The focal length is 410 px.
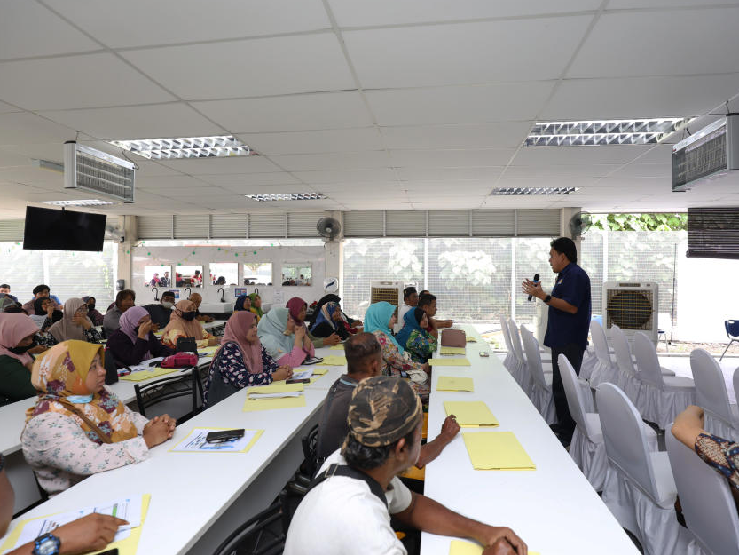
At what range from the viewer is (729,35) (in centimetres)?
194

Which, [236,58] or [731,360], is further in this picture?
[731,360]

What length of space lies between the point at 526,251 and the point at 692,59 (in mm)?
5742

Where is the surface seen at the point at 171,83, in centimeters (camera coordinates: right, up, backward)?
(-122, 121, -260)

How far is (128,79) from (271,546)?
268cm

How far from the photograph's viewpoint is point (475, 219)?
782 centimetres

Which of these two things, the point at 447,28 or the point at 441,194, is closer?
the point at 447,28

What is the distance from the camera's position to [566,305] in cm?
317

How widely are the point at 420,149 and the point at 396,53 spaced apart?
68.6 inches

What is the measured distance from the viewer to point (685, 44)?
2.05 metres

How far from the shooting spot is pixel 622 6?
69.7 inches

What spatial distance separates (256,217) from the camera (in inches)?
338

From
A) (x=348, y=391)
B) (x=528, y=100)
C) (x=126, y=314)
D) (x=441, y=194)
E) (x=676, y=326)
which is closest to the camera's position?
(x=348, y=391)

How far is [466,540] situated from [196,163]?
14.5 feet

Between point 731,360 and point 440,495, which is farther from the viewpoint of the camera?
point 731,360

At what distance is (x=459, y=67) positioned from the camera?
7.75 feet

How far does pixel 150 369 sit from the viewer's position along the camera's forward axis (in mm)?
3480

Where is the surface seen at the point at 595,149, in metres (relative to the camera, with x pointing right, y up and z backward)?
(2.18, 1.23, -3.86)

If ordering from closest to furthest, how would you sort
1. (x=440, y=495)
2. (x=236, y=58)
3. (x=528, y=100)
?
(x=440, y=495)
(x=236, y=58)
(x=528, y=100)

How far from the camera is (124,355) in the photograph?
3670 millimetres

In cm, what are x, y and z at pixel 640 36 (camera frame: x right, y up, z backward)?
(135, 120, -199)

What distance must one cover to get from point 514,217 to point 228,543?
7513 millimetres

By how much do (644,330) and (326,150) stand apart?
521cm
